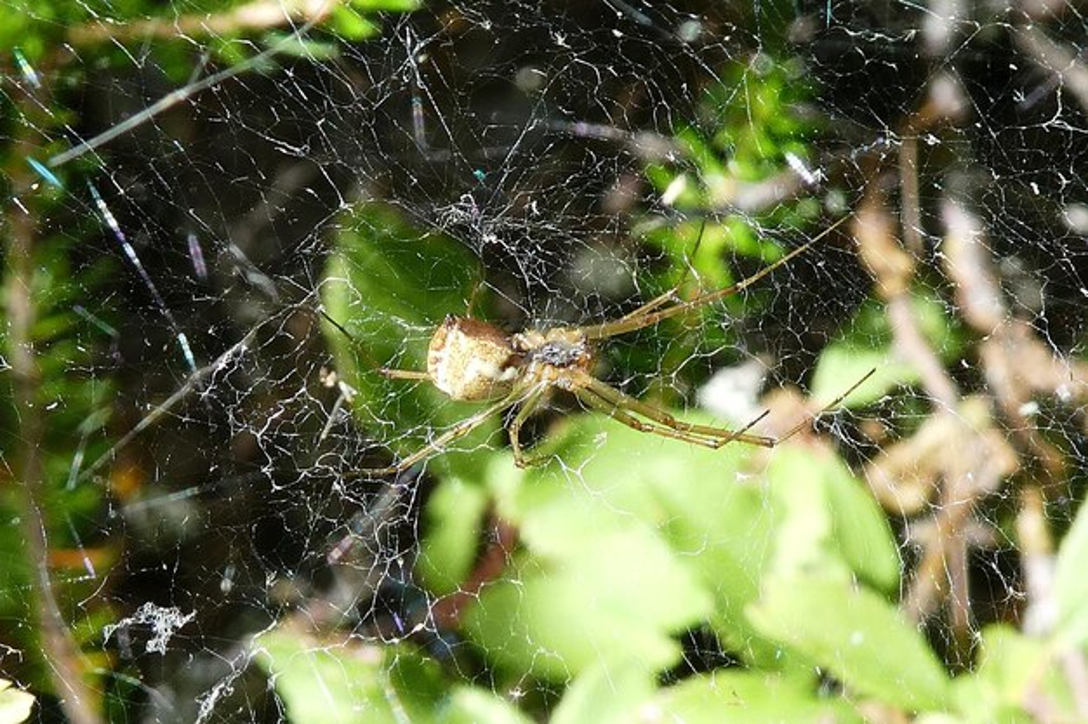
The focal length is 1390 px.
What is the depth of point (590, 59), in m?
0.084
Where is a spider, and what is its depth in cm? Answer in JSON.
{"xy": [567, 370], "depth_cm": 8.0}
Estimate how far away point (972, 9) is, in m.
0.084
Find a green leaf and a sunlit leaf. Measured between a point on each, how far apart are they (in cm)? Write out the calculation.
Green leaf: pixel (656, 502), depth ~ 7.8 cm
Sunlit leaf: pixel (395, 327), depth ~ 7.9 cm
Difference in the image plane ~ 1.8 cm
Depth difference = 7.9 - 7.8 = 0.1 cm
Distance = sqrt(difference in the image plane**2 + depth difference**2) = sqrt(1.8**2 + 0.1**2) = 1.8 cm
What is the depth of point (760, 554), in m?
0.076
